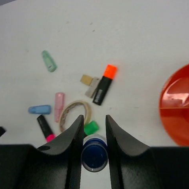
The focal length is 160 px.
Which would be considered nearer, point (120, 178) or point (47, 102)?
point (120, 178)

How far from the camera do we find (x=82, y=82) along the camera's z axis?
43.4 cm

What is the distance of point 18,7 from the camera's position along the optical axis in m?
0.64

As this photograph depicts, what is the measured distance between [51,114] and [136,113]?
9.63 inches

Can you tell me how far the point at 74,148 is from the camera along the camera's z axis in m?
0.08

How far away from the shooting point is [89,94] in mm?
405

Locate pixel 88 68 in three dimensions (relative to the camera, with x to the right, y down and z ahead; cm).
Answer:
(-1.8, -7.1, 43.5)

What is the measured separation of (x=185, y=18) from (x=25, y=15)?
22.07 inches

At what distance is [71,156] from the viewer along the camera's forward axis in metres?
0.07

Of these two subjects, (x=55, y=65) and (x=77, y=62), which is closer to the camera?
(x=77, y=62)

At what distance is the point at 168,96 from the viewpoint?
300 mm

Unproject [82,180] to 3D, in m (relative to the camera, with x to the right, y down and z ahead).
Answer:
(-0.030, 0.212, 0.379)

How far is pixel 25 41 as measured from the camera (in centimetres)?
57.6

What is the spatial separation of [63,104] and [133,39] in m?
0.26

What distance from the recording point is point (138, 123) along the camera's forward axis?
34.8 cm

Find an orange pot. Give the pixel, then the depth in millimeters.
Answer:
(173,98), 299 millimeters

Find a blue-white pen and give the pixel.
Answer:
(94, 156)

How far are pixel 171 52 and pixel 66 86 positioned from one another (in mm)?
286

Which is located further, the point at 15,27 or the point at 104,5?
the point at 15,27
